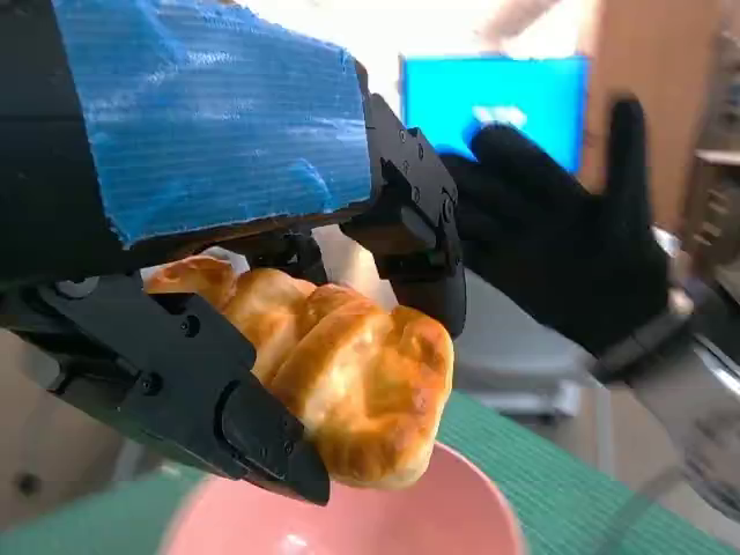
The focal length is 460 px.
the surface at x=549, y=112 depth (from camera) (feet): 4
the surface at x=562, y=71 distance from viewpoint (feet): 4
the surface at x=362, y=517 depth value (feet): 1
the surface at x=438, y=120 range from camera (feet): 4
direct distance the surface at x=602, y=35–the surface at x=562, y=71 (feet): 9
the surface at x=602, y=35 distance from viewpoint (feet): 11
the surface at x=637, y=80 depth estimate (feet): 11
